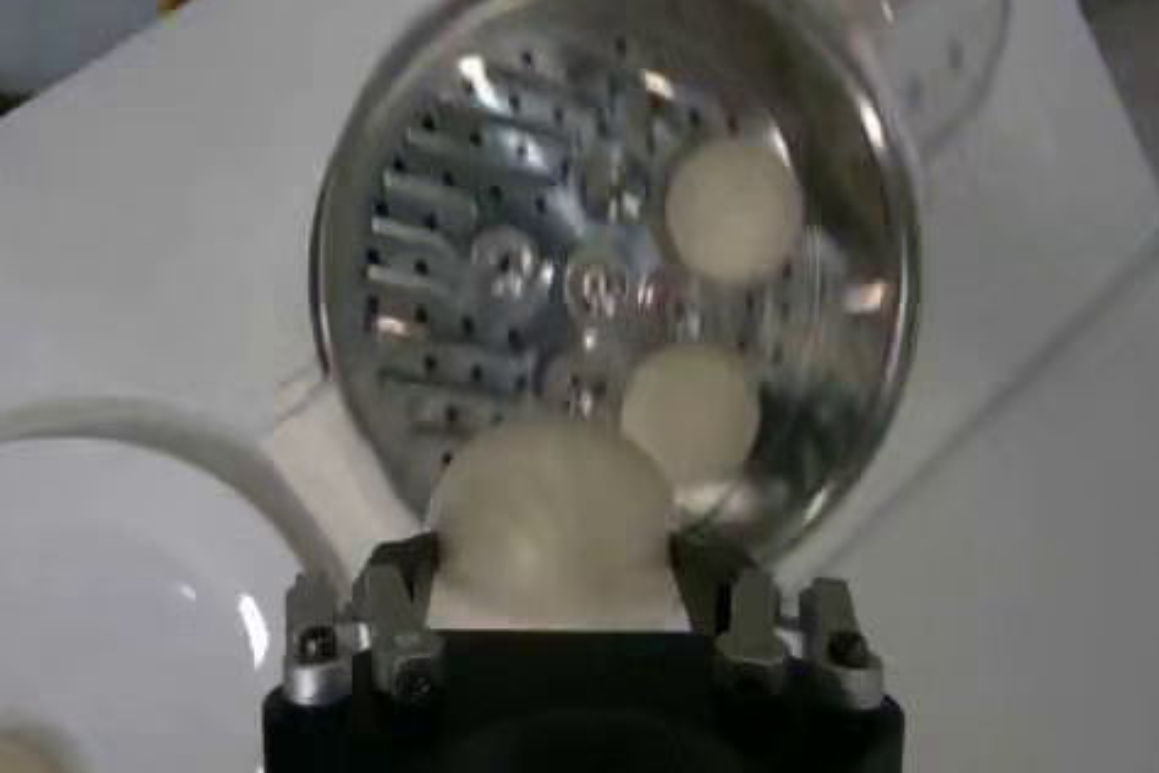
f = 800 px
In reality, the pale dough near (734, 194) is 69 mm wide.
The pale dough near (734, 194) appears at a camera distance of 403 mm.
